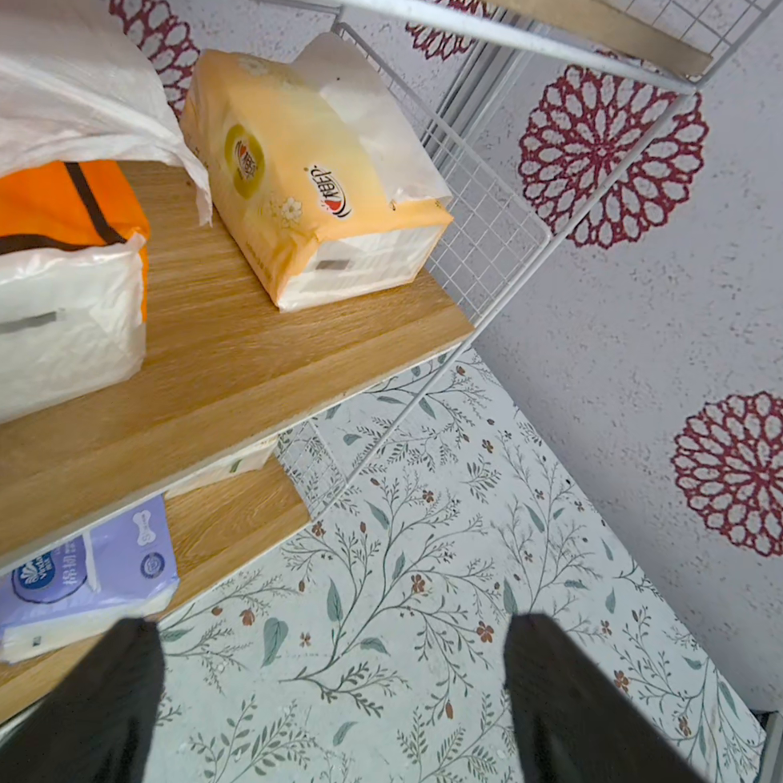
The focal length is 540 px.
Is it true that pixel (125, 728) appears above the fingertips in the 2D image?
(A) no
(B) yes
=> A
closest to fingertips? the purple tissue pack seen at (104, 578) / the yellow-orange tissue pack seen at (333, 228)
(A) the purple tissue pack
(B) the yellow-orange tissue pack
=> B
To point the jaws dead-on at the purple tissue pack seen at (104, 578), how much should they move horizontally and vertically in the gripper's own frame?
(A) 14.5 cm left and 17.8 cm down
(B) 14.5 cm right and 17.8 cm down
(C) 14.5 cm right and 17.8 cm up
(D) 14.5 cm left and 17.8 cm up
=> A
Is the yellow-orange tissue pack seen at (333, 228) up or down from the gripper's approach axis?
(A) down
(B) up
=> B
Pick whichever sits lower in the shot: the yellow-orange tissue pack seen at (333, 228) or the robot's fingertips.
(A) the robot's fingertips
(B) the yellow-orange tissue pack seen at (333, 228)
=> A
